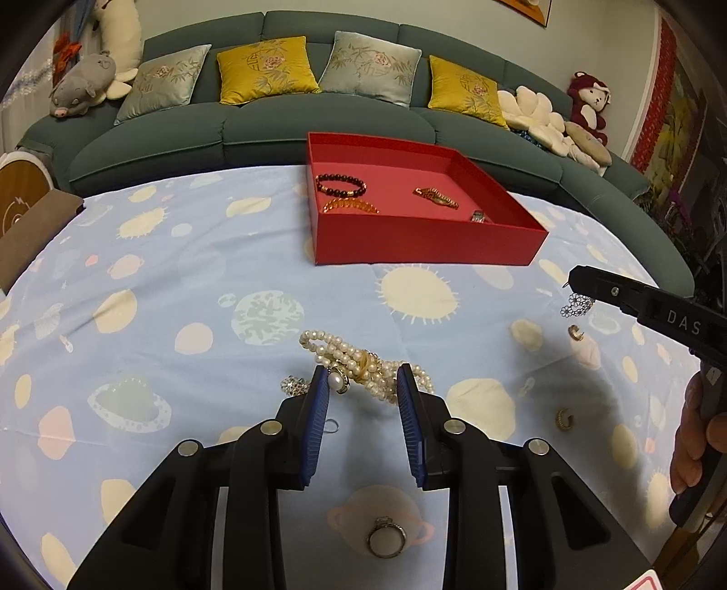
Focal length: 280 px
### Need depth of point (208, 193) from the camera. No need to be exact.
29 centimeters.

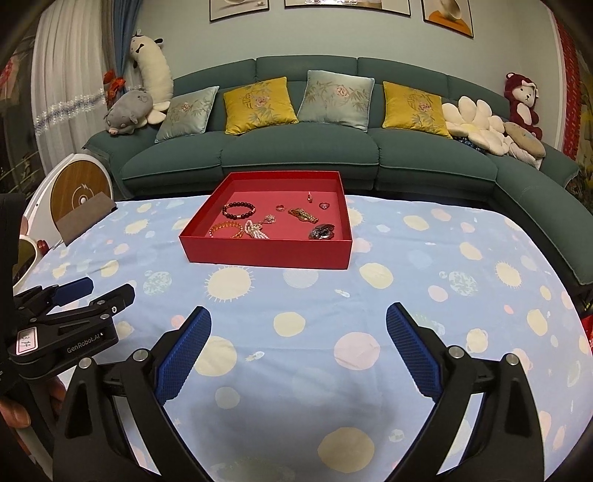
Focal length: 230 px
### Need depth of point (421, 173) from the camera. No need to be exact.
86 centimeters.

